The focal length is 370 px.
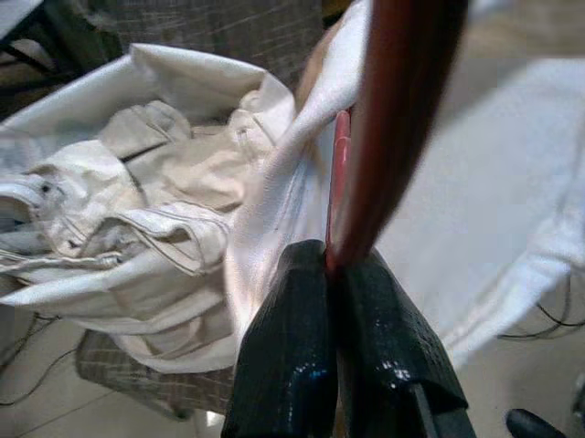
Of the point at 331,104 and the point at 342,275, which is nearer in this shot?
the point at 342,275

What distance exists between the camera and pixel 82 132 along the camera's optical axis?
1.708 feet

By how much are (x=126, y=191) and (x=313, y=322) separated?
0.450 meters

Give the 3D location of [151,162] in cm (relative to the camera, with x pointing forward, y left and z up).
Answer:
(50.4, 19.6, 7.9)

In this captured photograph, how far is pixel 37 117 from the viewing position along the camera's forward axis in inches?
19.05

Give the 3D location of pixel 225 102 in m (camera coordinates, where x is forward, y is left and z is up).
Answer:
(0.515, 0.097, 0.165)

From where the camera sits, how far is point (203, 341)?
50.2cm

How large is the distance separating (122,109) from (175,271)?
29.9 cm

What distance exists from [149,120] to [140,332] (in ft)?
0.950

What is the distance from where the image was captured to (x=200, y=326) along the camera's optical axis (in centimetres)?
45.7

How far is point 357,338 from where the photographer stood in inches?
2.42

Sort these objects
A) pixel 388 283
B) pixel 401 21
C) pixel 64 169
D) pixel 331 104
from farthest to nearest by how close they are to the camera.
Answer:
pixel 64 169 > pixel 331 104 > pixel 388 283 > pixel 401 21

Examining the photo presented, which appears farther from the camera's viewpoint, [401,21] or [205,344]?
[205,344]

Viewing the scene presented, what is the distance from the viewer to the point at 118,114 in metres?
0.514

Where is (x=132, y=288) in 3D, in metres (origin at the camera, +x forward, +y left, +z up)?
(0.353, 0.155, -0.065)

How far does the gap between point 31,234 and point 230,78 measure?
0.295 meters

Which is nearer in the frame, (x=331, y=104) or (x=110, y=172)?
(x=331, y=104)

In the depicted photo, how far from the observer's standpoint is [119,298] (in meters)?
0.359

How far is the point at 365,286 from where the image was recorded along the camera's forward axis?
0.222 ft

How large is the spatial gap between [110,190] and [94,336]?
0.309 m

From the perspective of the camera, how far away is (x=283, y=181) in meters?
0.116

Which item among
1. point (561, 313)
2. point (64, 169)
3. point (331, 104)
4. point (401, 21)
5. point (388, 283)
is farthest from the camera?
point (561, 313)
